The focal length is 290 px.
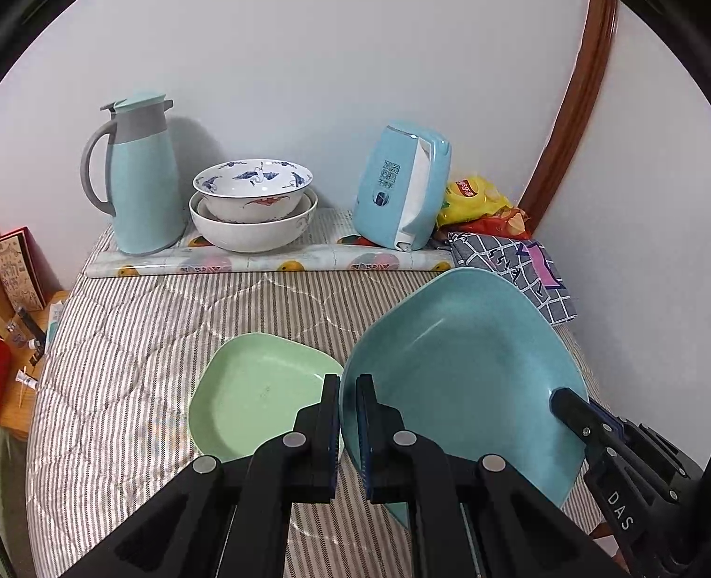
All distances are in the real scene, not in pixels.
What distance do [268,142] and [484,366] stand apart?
1.551 ft

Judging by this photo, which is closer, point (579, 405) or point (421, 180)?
point (579, 405)

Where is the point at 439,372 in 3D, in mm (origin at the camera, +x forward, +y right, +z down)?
(145, 45, 44)

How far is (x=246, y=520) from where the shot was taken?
0.044 metres

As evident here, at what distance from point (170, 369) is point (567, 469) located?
0.359 metres

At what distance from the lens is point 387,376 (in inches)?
5.31

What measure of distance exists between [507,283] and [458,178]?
1.687 ft

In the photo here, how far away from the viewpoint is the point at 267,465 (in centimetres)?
6.3

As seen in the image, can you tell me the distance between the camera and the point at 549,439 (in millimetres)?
127

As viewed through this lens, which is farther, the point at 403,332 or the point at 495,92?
the point at 495,92

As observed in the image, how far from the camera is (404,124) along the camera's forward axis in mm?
400

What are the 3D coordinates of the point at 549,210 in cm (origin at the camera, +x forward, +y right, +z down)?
(62.5, 51.9, -21.9)

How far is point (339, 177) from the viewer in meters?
0.527

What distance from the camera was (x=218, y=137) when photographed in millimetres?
404

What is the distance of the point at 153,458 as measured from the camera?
0.612 ft

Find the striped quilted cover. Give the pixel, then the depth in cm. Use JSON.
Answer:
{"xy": [131, 350], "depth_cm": 25.8}

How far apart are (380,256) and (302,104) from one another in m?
0.291

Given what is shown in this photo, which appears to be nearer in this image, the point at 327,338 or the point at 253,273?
the point at 327,338
